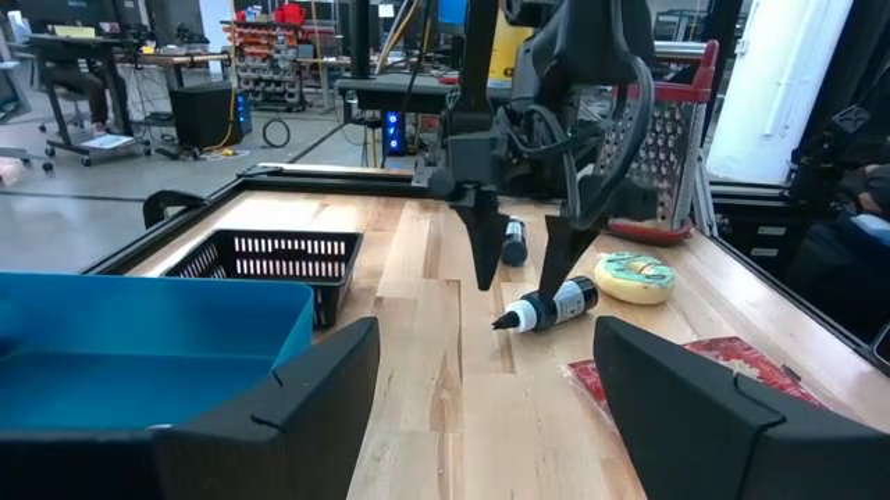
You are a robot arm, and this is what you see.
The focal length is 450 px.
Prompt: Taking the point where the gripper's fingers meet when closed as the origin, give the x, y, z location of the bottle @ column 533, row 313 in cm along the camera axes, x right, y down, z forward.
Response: (6.4, 3.2, 28.8)

